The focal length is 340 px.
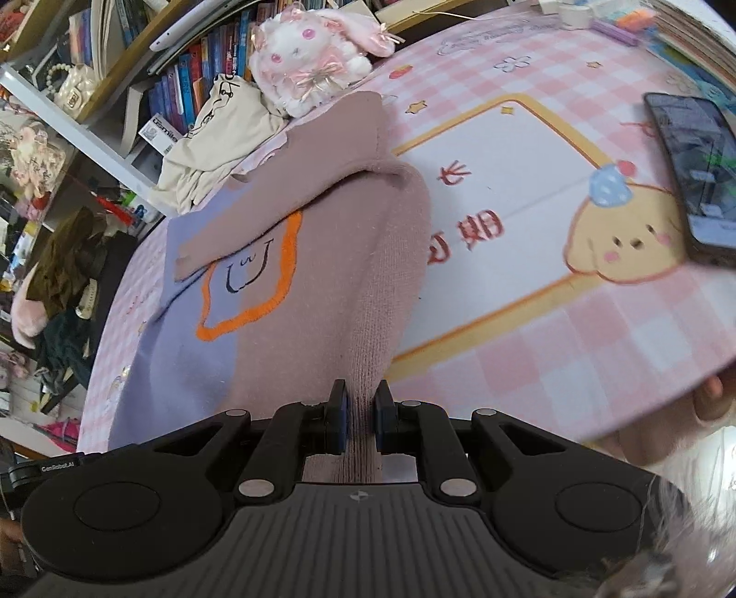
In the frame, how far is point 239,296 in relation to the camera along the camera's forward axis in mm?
286

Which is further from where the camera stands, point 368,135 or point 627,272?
point 368,135

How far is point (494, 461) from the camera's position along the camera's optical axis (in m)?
0.07

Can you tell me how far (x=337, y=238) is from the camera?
234 mm

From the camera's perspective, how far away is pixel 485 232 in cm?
20.2

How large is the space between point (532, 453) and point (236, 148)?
0.62 meters

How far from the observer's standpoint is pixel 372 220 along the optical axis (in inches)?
8.77

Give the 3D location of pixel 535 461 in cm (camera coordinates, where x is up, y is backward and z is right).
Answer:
(-3.2, -5.9, 3.7)

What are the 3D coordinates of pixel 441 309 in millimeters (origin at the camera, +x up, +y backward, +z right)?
(-1, -195, 49)

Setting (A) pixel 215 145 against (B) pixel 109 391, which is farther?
(A) pixel 215 145

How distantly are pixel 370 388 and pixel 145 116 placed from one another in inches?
30.59

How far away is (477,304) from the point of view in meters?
0.18

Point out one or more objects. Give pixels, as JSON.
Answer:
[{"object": "dark smartphone", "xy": [694, 175]}]

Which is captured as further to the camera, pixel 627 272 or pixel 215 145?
pixel 215 145

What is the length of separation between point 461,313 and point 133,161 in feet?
2.52

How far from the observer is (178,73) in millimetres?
505

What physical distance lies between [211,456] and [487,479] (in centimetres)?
6.3

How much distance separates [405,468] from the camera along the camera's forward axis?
0.14 meters
